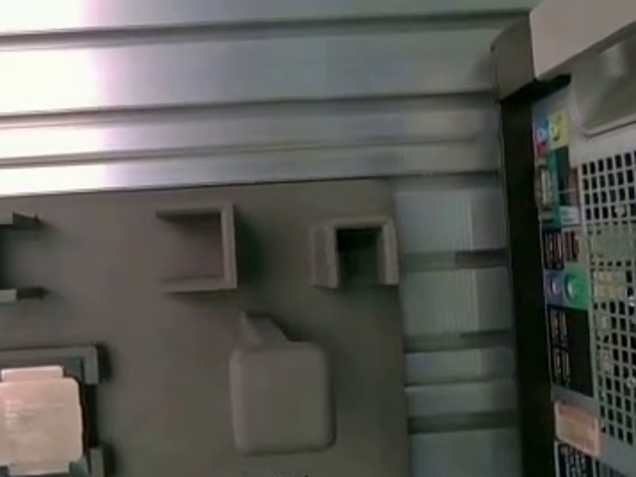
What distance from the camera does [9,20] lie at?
33.1 centimetres

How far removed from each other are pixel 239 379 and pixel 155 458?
0.509ft

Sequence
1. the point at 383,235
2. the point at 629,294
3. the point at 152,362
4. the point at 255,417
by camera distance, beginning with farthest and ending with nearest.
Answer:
the point at 152,362, the point at 383,235, the point at 629,294, the point at 255,417

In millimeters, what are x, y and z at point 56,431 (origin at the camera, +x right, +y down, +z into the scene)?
(-118, 88, 309)

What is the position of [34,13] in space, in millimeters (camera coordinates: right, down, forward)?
(-139, -111, 333)

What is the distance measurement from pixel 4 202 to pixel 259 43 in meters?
0.147

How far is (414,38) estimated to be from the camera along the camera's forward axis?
358 millimetres

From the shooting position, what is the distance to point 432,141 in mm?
358

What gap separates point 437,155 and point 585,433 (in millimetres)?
142

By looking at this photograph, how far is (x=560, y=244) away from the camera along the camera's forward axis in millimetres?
328

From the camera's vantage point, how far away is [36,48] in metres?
0.333

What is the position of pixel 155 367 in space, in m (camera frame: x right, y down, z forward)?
(-0.077, 0.061, 0.330)

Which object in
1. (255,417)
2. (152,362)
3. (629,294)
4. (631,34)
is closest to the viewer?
(255,417)

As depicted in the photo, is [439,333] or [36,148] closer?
[36,148]

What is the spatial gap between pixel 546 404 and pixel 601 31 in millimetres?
175

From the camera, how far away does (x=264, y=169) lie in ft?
1.136

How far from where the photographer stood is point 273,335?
25.4 cm

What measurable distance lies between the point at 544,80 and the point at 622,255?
0.270ft

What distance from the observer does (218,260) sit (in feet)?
1.100

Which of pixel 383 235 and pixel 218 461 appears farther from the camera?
pixel 218 461

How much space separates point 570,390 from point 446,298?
0.069m

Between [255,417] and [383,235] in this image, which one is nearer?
[255,417]

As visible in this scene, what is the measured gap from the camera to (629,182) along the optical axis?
10.76 inches
